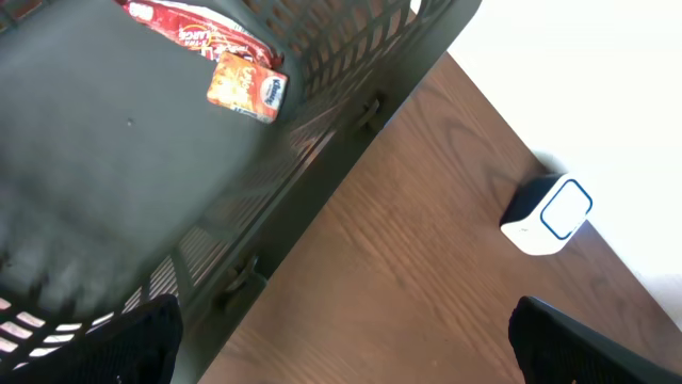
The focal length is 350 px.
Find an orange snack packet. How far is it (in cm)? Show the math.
Pixel: (247, 86)
Endpoints: (213, 75), (281, 100)
Apparent size = sqrt((281 - 213)**2 + (100 - 75)**2) = 72 px
Actual size ~ 7.3 cm
Depth = focal length * actual size / apparent size = 350 * 7.3 / 72 = 35.5 cm
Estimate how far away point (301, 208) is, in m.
0.158
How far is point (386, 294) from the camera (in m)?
0.485
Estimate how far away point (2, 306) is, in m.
0.291
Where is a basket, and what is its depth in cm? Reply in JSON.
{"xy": [129, 220], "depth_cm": 34.0}
